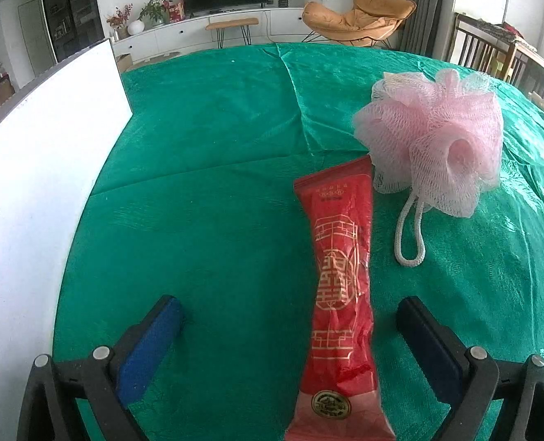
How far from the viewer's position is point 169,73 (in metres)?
0.31

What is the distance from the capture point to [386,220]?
0.430 ft

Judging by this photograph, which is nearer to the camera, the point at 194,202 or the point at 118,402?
the point at 118,402

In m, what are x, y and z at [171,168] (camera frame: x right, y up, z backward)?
(-0.073, 0.037, -0.171)

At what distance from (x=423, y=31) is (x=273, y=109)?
2.45m

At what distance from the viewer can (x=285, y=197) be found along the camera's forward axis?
0.480 ft

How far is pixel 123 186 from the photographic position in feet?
0.54

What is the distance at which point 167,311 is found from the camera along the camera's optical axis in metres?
0.09

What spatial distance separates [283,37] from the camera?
6.540 ft

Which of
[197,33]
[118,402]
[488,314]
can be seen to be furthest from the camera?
[197,33]

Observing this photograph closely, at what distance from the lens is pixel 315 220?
0.10 metres

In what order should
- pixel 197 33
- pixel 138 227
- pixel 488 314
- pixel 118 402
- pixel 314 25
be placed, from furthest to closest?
pixel 197 33 > pixel 314 25 > pixel 138 227 > pixel 488 314 > pixel 118 402

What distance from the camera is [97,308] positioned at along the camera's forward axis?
4.32 inches

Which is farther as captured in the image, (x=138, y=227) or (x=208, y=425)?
(x=138, y=227)

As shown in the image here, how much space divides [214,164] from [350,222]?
110 millimetres

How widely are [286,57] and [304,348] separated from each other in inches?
14.03

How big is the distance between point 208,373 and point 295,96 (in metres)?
0.23

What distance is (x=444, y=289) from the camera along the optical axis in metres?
0.10

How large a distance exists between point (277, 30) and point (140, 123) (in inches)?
96.29

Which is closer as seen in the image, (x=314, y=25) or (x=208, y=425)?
(x=208, y=425)

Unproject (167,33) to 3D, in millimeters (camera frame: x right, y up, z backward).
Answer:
(-1086, 1868, -1864)

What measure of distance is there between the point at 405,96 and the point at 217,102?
18.8 cm

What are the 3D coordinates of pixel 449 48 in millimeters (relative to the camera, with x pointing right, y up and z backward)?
(1497, 1524, -1397)
